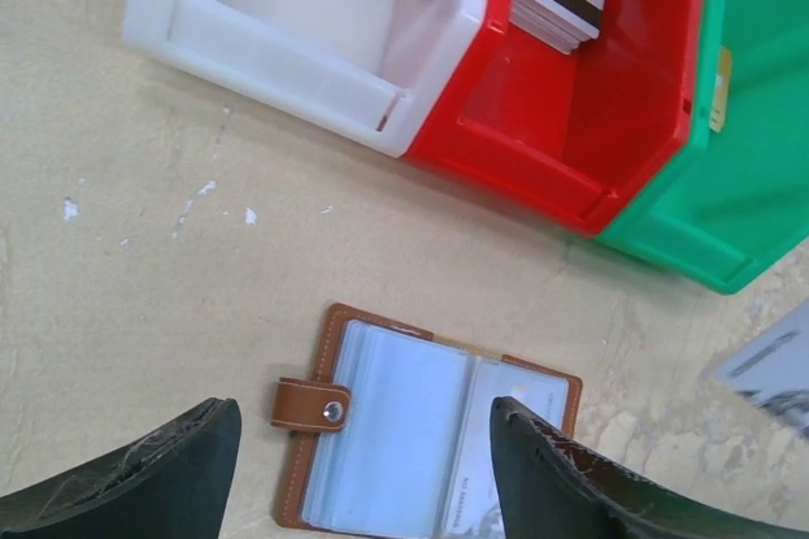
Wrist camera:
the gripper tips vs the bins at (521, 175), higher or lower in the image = lower
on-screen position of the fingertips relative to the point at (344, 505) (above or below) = above
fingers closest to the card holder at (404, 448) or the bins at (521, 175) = card holder
